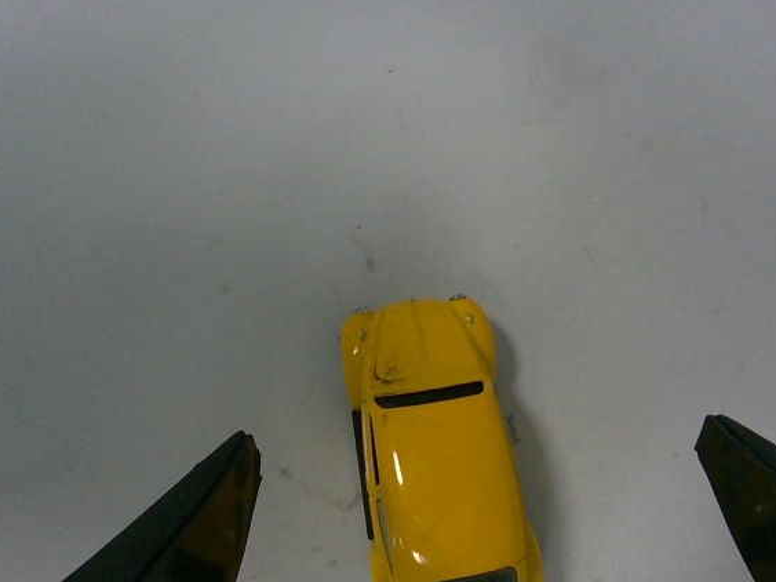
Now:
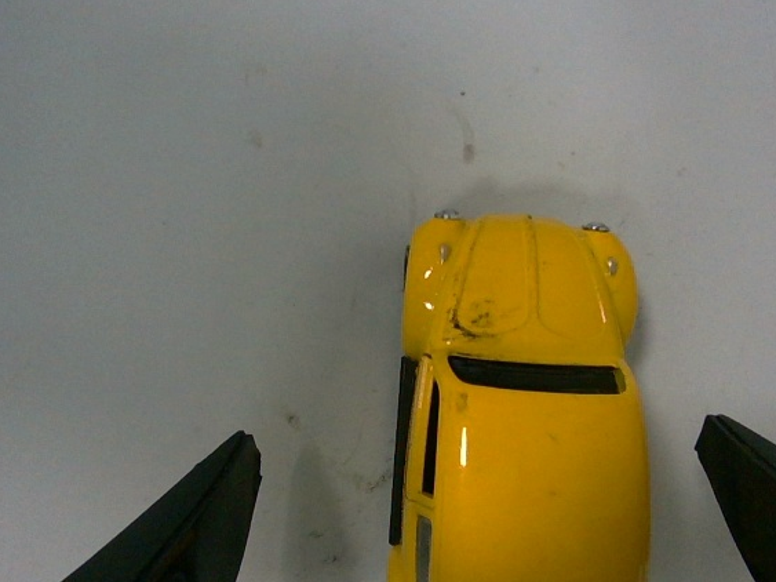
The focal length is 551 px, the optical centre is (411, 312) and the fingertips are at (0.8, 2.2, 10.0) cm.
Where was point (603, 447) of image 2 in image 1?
[475, 427]
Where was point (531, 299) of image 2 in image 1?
[420, 351]
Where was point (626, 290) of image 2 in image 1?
[482, 332]
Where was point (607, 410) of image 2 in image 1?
[474, 405]
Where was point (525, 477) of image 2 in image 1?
[431, 456]
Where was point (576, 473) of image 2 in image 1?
[462, 446]
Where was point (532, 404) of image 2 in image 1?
[427, 411]
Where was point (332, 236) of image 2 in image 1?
[289, 342]
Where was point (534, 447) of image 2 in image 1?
[433, 436]
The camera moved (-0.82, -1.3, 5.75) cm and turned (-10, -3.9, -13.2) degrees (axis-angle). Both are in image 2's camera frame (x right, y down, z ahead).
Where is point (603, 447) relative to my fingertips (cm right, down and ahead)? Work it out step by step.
Same point in image 1: (475, 427)
Lens distortion: small
Corrected for the turn = (475, 427) rotated by (10, 3.9, 13.2) degrees = (494, 346)
Parallax in x = 494 - 603 = -109 px
Pixels from centre = 494 - 411 = 83 px
Depth = (focal length × move right - pixels from centre × move ahead) / parallax = (551 × (-0.82) - 83 × 5.75) / (-109) = (-451.82 - 477.25) / (-109) = -929.07 / (-109) = 8.5 cm
Right of the camera = (x - centre x) × depth / focal length = (603 - 411) × 8.5 / 551 = 3.0 cm
Down from the camera = (y - centre y) × depth / focal length = (447 - 312) × 8.5 / 551 = 2.1 cm
From the fingertips = (right, down, depth) - fingertips = (3.0, 2.1, 8.5) - (0.8, 2.2, 10.0) = (2.2, -0.1, -1.5) cm
Between the fingers? maybe
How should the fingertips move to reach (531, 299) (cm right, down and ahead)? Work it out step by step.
Same point in image 1: (420, 351)
Lens distortion: small
Corrected for the turn = (420, 351) rotated by (10, 3.9, 13.2) degrees = (459, 261)
Parallax in x = 459 - 531 = -72 px
Pixels from centre = 459 - 411 = 48 px
Depth = (focal length × move right - pixels from centre × move ahead) / parallax = (551 × (-0.82) - 48 × 5.75) / (-72) = (-451.82 - 276) / (-72) = -727.82 / (-72) = 10.1 cm
Right of the camera = (x - centre x) × depth / focal length = (531 - 411) × 10.1 / 551 = 2.2 cm
Down from the camera = (y - centre y) × depth / focal length = (299 - 312) × 10.1 / 551 = -0.2 cm
From the fingertips = (right, down, depth) - fingertips = (2.2, -0.2, 10.1) - (0.8, 2.2, 10.0) = (1.4, -2.4, 0.1) cm
Between the fingers? no
